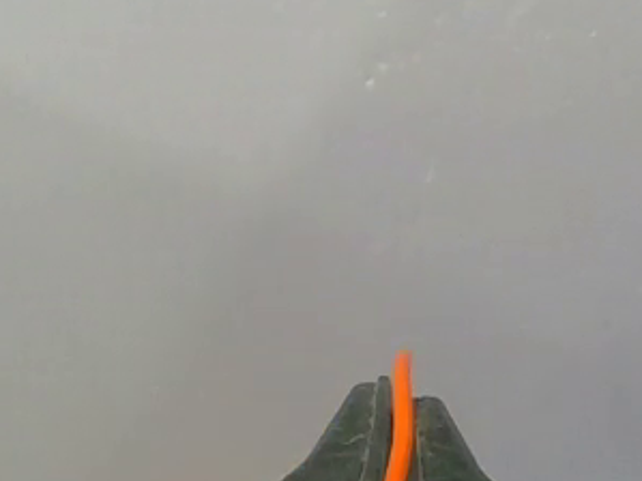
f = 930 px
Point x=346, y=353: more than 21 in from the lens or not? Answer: yes
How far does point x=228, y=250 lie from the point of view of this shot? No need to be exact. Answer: about 29 in
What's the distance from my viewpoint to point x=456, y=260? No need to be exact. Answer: about 28 in
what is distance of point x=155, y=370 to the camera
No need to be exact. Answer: about 32 in
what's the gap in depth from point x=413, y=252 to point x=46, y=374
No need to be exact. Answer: about 4 in
